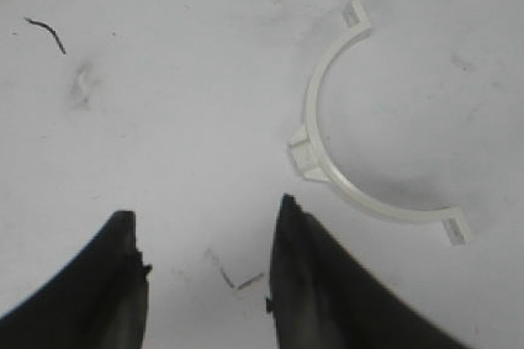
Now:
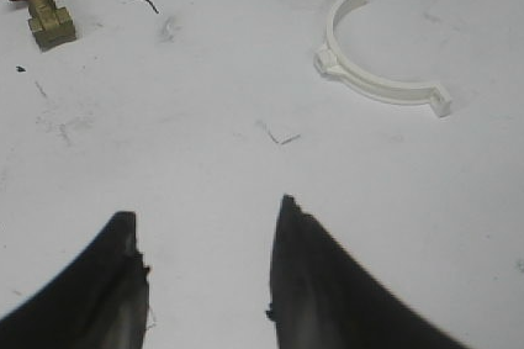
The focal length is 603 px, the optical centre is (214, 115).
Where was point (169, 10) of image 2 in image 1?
[81, 48]
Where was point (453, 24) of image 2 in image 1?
[490, 74]
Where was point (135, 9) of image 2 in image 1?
[31, 45]
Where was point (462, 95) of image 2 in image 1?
[488, 208]
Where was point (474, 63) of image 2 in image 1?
[511, 150]
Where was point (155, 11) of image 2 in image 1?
[62, 50]
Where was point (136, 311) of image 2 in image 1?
on the gripper
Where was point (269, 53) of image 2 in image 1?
[225, 129]
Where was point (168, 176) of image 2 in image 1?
hidden
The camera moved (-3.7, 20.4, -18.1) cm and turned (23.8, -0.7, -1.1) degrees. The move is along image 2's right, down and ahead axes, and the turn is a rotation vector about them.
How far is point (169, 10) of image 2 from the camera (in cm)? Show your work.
Same point in image 1: (81, 48)
Lens distortion: small
Without the rotation = (81, 48) rotated by (-23.8, 0.7, 1.1) degrees = (82, 302)
Shift in y = 302 - 10 = 292 px
Pixels from centre = 302 - 115 = 187 px
Depth = (focal length · move down - pixels from centre · move ahead) / shift = (603 · 20.4 - 187 · (-18.1)) / 292 = (12301.2 - (-3384.7)) / 292 = 15685.9 / 292 = 53.7 cm
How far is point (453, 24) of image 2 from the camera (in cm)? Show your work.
Same point in image 1: (490, 74)
Lens distortion: small
Without the rotation = (490, 74) rotated by (-23.8, 0.7, 1.1) degrees = (515, 340)
Shift in y = 340 - 24 = 316 px
Pixels from centre = 340 - 115 = 225 px
Depth = (focal length · move down - pixels from centre · move ahead) / shift = (603 · 20.4 - 225 · (-18.1)) / 316 = (12301.2 - (-4072.5)) / 316 = 16373.7 / 316 = 51.8 cm
